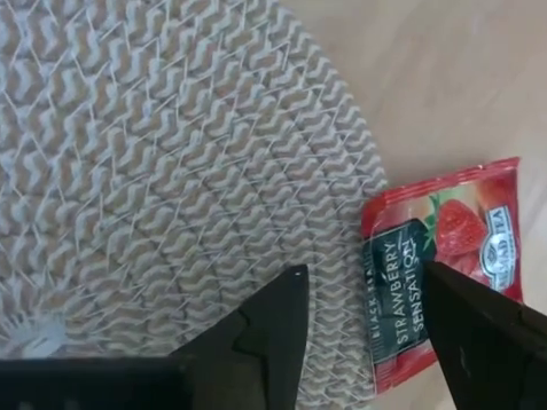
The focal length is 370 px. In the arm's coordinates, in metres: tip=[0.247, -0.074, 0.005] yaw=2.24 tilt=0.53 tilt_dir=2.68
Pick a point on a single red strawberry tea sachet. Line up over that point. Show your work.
Single red strawberry tea sachet: pixel (459, 229)
Spot straight below the gripper: (341, 262)
Gap right in the picture ≈ 0.039 m
Gap up in the picture ≈ 0.010 m
Picture right, in the arm's axes = (cos(yaw), sin(yaw)) = (cos(2.24), sin(2.24)) = (-0.620, 0.784)
Picture up, in the arm's axes = (-sin(yaw), cos(yaw)) = (-0.784, -0.620)
Move = gap right × picture right + gap up × picture up = 0.039 × (-0.620, 0.784) + 0.010 × (-0.784, -0.620) = (-0.032, 0.024) m
New position = tip + move = (0.247, -0.074) + (-0.032, 0.024) = (0.215, -0.050) m
Length of the move = √((-0.032)² + 0.024²) = 0.040 m
Lined up to begin with (within 0.02 m)? 0.040 ≥ 0.02, so no
